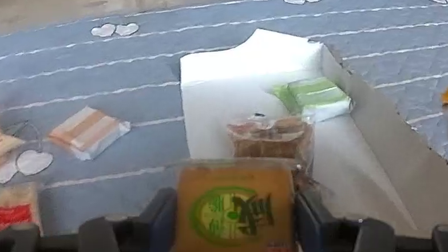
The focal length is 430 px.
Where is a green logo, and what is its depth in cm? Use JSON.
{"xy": [234, 214], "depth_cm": 13.1}
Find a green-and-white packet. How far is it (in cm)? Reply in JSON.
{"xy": [313, 97], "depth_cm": 42.5}
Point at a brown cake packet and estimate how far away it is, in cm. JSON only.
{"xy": [270, 137], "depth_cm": 35.5}
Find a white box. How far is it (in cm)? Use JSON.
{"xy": [270, 65], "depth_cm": 49.6}
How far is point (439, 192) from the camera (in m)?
0.285
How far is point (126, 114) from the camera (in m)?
0.441
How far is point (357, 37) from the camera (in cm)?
59.5
